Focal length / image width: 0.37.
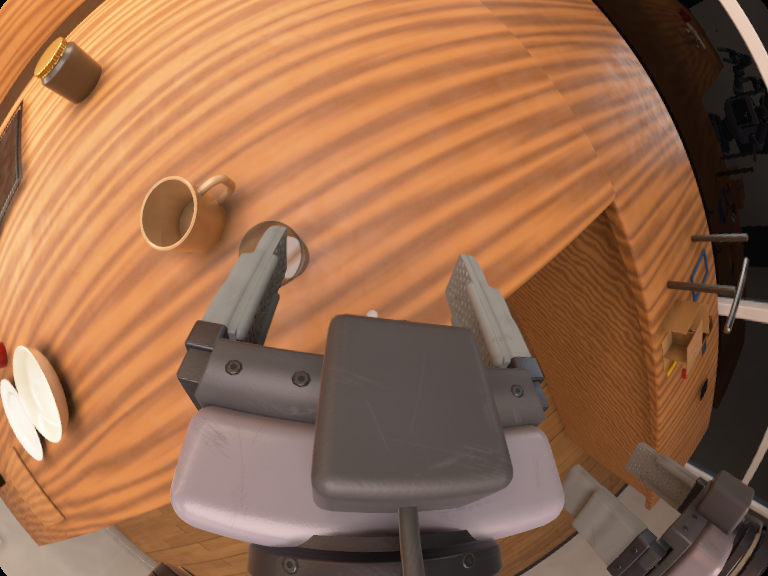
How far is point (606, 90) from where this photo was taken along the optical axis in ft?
1.405

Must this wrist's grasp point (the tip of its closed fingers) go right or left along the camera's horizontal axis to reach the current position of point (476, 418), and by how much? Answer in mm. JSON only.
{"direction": "right", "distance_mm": 22}

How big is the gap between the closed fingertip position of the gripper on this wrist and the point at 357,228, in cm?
22.9

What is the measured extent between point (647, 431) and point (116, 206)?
66.02 inches

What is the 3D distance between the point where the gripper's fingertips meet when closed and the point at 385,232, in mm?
232

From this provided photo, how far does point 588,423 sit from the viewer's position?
1.154 meters

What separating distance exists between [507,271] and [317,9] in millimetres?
574

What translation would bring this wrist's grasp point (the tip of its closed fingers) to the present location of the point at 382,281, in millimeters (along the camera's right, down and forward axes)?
(5, 6, 229)

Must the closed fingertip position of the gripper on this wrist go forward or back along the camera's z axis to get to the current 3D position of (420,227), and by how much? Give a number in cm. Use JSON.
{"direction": "forward", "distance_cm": 23.0}

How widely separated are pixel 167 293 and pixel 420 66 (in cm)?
53.2

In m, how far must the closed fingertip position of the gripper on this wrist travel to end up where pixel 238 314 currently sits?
0.084

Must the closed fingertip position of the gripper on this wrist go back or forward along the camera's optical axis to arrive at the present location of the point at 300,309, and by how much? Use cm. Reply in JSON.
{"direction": "forward", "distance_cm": 21.6}

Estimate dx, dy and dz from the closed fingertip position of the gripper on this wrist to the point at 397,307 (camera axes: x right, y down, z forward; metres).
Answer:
(0.025, 0.042, 0.234)

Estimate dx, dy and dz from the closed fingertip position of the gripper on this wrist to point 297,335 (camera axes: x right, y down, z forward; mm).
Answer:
(-111, 80, 217)

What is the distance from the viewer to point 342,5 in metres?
0.336

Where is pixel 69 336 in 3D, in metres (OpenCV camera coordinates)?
(-0.611, 0.094, 0.305)

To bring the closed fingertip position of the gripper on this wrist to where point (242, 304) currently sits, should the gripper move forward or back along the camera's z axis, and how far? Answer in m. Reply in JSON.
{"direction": "back", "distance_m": 0.064}

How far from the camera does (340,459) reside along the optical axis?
34 millimetres

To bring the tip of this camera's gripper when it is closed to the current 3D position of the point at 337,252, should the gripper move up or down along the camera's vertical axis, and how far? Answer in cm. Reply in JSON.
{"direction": "up", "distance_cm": 3.2}

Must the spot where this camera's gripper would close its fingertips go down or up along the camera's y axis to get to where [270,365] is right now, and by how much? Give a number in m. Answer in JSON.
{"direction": "down", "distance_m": 0.035}
